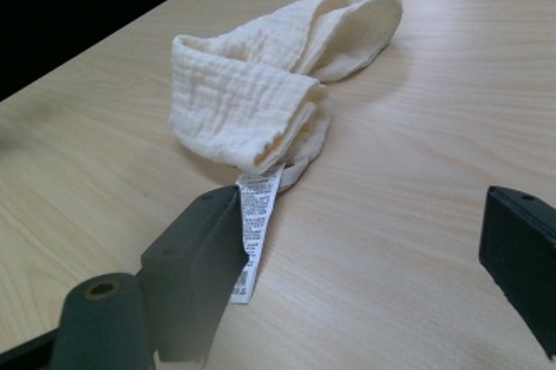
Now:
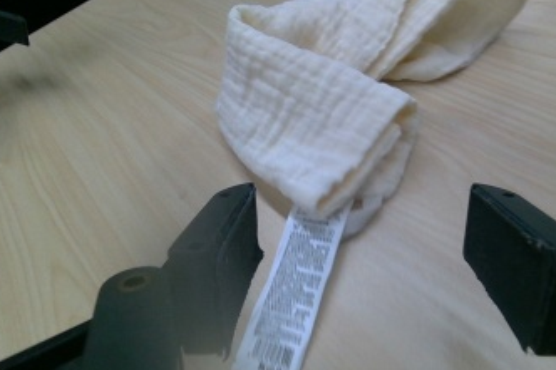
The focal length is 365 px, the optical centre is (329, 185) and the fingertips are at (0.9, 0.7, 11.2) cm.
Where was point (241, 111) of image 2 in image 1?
[190, 113]
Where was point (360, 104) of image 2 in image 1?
[280, 89]
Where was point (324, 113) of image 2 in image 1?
[254, 100]
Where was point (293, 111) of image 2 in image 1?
[231, 103]
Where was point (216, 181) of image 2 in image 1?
[177, 180]
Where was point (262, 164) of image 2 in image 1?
[209, 147]
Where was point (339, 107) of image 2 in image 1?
[265, 94]
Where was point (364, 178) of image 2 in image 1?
[290, 140]
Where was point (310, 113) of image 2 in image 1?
[243, 102]
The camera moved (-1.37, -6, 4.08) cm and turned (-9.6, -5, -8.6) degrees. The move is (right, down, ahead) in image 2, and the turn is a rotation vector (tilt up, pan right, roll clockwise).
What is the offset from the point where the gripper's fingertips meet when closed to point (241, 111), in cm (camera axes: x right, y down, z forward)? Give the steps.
In image 1: (190, 113)
Lens distortion: small
Without the rotation = (190, 113) rotated by (9.6, 5, 8.6) degrees = (236, 31)
Shift in y = 31 - 111 = -80 px
Pixels from centre = 31 - 185 = -154 px
Depth = (focal length * move down - pixels from centre * move ahead) / shift = (365 * (-6) - (-154) * 4.08) / (-80) = (-2190 - (-628.32)) / (-80) = -1561.68 / (-80) = 19.5 cm
Right of the camera = (x - centre x) * depth / focal length = (241 - 329) * 19.5 / 365 = -4.7 cm
Down from the camera = (y - centre y) * depth / focal length = (111 - 185) * 19.5 / 365 = -4.0 cm
Offset = (right, down, depth) - fingertips = (-4.7, -4.0, 19.5) - (0.9, 0.7, 11.2) = (-5.6, -4.7, 8.3) cm
Between the fingers? no
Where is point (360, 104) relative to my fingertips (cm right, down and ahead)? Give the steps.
In image 1: (280, 89)
Lens distortion: small
Without the rotation = (280, 89) rotated by (9.6, 5, 8.6) degrees = (330, 17)
Shift in y = 17 - 104 = -87 px
Pixels from centre = 17 - 185 = -168 px
Depth = (focal length * move down - pixels from centre * move ahead) / shift = (365 * (-6) - (-168) * 4.08) / (-87) = (-2190 - (-685.44)) / (-87) = -1504.56 / (-87) = 17.3 cm
Right of the camera = (x - centre x) * depth / focal length = (360 - 329) * 17.3 / 365 = 1.5 cm
Down from the camera = (y - centre y) * depth / focal length = (104 - 185) * 17.3 / 365 = -3.8 cm
Offset = (right, down, depth) - fingertips = (1.5, -3.8, 17.3) - (0.9, 0.7, 11.2) = (0.6, -4.5, 6.1) cm
Between the fingers? no
